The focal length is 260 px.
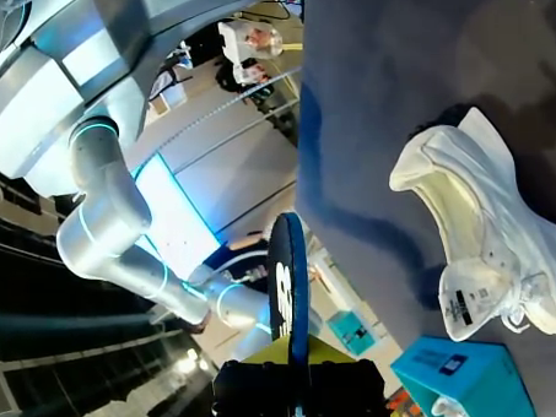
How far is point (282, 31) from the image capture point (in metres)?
1.625

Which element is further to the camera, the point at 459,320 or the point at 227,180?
the point at 227,180

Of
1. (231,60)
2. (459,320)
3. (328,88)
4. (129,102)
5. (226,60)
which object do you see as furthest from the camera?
(226,60)

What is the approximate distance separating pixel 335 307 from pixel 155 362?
4.348 meters

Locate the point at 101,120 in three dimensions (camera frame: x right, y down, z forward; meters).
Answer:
(-0.389, -0.202, 0.451)

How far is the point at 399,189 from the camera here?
0.747 ft

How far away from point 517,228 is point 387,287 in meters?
0.577

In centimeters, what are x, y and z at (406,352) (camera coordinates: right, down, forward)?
(36.3, 40.5, 58.7)

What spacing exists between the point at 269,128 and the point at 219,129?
51.5 cm

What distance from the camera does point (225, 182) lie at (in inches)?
94.17

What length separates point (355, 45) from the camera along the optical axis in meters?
0.297

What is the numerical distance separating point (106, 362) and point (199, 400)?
2404 millimetres

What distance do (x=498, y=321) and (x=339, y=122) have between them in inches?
18.27

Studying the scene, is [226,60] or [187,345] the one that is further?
[187,345]

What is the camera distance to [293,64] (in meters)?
1.804

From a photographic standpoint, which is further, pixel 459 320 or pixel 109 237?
pixel 109 237

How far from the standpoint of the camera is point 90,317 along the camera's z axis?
3282mm

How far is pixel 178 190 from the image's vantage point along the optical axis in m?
1.797

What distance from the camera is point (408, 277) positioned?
536mm

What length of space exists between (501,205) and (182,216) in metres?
1.904

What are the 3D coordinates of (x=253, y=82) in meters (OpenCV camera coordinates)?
(-0.254, -1.218, 2.298)

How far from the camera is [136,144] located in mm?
2467

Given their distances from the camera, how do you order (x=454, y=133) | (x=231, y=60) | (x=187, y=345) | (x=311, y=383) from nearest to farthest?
(x=311, y=383) → (x=454, y=133) → (x=231, y=60) → (x=187, y=345)
